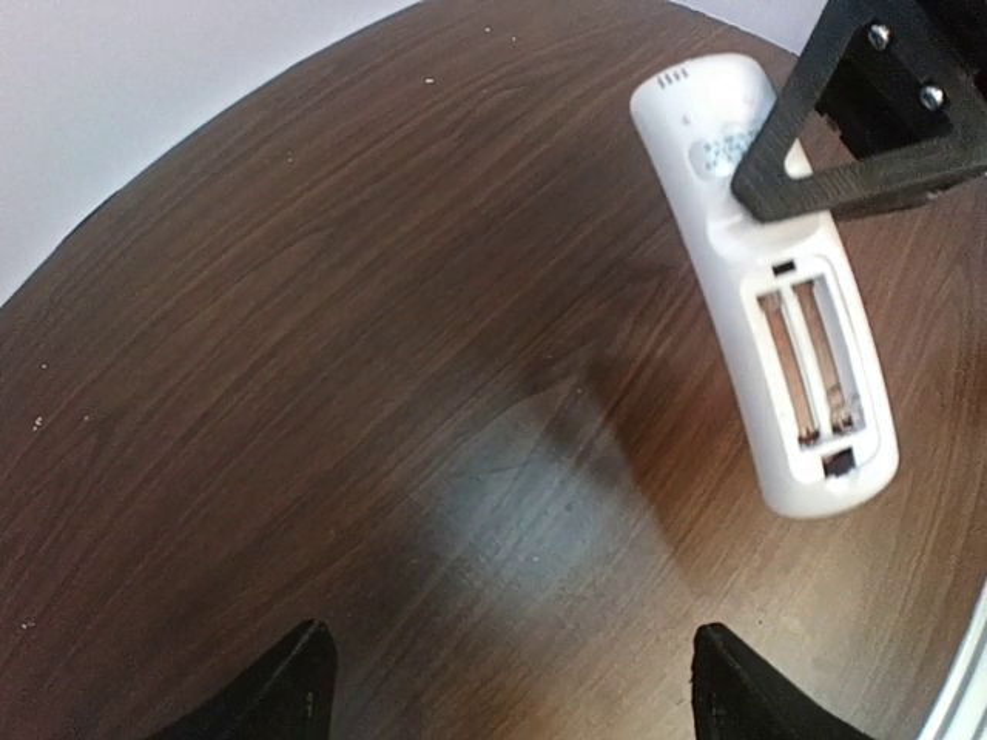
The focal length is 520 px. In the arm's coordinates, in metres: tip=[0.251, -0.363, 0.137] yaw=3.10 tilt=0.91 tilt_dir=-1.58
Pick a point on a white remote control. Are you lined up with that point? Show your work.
White remote control: pixel (779, 284)
Spot straight below the gripper: (523, 646)
Error right in the image ≈ 0.072 m
Error up in the image ≈ 0.087 m
Image right, in the arm's axes = (cos(yaw), sin(yaw)) = (cos(3.10), sin(3.10)) = (-0.999, 0.042)
Image up, in the arm's axes = (-sin(yaw), cos(yaw)) = (-0.042, -0.999)
Move = error right × image right + error up × image up = 0.072 × (-0.999, 0.042) + 0.087 × (-0.042, -0.999) = (-0.076, -0.084) m
New position = tip + move = (0.251, -0.363) + (-0.076, -0.084) = (0.175, -0.447) m
Length of the move = √((-0.076)² + (-0.084)²) = 0.113 m
Lined up (within 0.02 m)? 0.113 ≥ 0.02, so no
